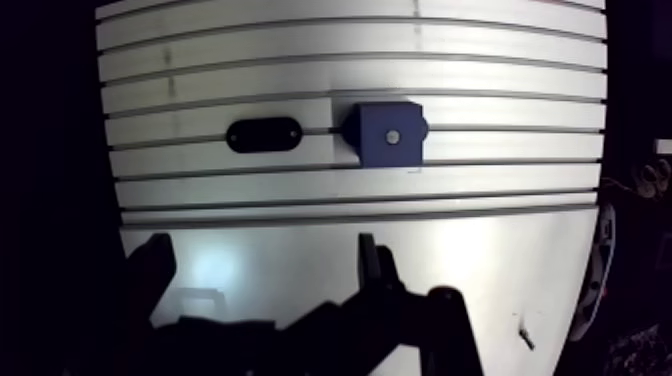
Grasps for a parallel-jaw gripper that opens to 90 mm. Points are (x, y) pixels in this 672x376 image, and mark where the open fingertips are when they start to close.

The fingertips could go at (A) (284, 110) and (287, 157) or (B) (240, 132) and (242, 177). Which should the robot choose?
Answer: A

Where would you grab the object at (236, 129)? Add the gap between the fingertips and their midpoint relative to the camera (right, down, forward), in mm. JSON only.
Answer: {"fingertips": [[263, 111], [265, 160]], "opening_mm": 69, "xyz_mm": [-92, -85, 512]}

